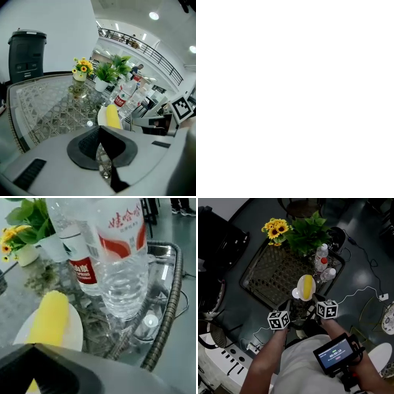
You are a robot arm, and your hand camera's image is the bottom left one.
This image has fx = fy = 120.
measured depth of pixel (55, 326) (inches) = 6.7
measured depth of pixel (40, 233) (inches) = 10.0
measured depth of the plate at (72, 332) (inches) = 7.2
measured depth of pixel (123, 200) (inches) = 3.6
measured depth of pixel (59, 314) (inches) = 7.1
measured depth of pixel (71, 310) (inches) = 8.3
